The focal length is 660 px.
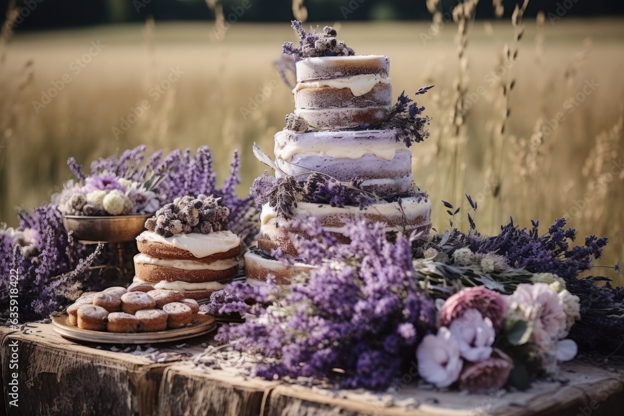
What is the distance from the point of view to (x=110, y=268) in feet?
12.4

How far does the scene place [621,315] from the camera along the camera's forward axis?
2.80 metres

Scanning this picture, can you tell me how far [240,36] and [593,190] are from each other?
3.66m

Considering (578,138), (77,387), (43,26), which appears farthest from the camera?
(43,26)

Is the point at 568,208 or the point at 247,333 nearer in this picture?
the point at 247,333

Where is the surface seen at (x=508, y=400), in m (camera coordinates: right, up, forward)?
(0.65, -0.63, 2.19)

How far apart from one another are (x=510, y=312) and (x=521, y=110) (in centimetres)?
404

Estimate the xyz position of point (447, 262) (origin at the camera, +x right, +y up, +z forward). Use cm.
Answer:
(61, -24, 297)

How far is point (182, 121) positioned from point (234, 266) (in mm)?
3226

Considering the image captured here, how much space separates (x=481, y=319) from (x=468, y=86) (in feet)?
6.90

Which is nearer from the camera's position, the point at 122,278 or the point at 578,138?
the point at 122,278

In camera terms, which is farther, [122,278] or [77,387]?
[122,278]

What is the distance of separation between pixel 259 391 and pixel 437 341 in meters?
0.65

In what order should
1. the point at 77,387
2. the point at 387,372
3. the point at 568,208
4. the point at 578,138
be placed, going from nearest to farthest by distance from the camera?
the point at 387,372, the point at 77,387, the point at 568,208, the point at 578,138

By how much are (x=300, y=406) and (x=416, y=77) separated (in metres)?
4.31

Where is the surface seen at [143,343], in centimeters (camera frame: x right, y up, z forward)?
(-71, -57, 278)

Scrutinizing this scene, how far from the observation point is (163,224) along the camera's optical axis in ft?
10.6

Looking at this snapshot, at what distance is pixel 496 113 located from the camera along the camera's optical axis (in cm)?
431

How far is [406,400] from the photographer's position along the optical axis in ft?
7.19

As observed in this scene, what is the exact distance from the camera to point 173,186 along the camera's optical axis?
3869mm

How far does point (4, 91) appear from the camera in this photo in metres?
4.54

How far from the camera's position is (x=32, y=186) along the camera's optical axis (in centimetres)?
542

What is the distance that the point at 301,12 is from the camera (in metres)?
4.03
